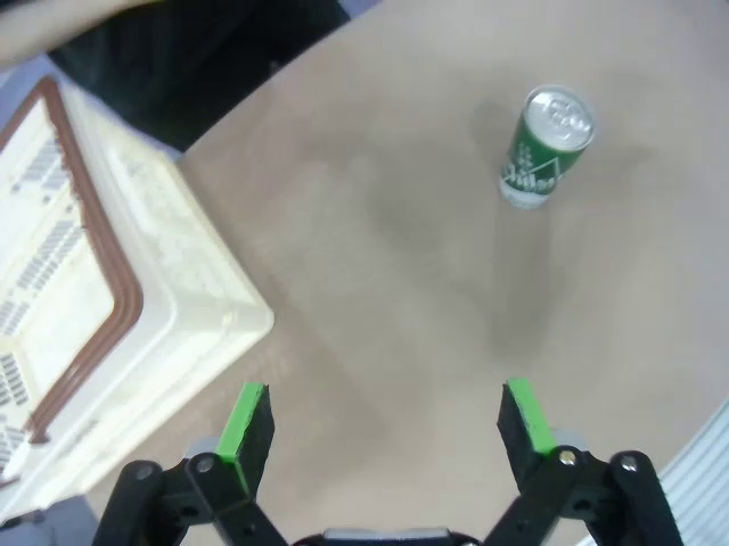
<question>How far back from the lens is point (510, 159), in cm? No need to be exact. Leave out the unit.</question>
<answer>30</answer>
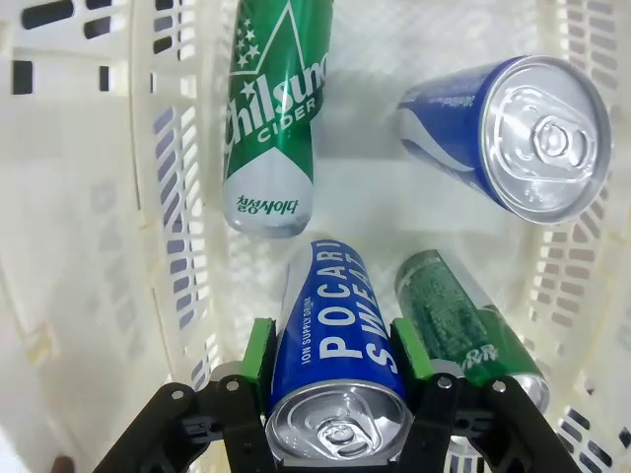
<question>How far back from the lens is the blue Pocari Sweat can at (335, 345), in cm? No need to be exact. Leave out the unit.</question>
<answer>12</answer>
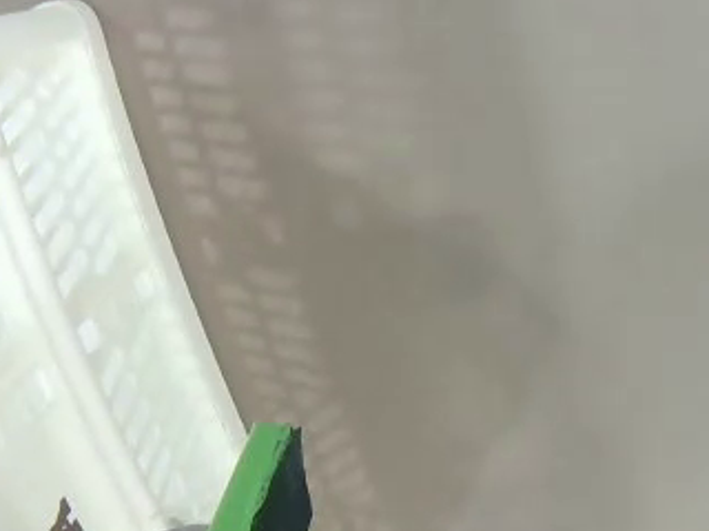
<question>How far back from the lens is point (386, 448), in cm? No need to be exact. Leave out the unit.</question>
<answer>34</answer>
